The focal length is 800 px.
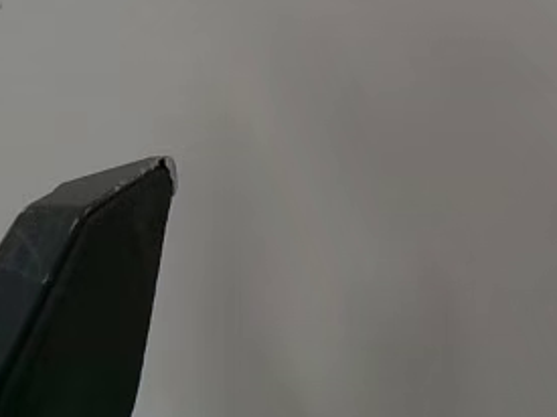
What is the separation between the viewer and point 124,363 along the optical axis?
8.7 cm

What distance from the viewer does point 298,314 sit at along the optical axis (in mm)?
140

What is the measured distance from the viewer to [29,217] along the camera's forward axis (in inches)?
3.06

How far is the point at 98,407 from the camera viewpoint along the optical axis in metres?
0.079

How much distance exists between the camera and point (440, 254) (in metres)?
0.137

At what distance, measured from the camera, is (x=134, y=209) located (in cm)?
9.0

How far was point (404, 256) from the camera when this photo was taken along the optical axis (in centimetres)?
13.9

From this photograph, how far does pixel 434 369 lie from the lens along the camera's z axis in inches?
5.16

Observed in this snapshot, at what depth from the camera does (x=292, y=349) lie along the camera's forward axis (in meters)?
0.138
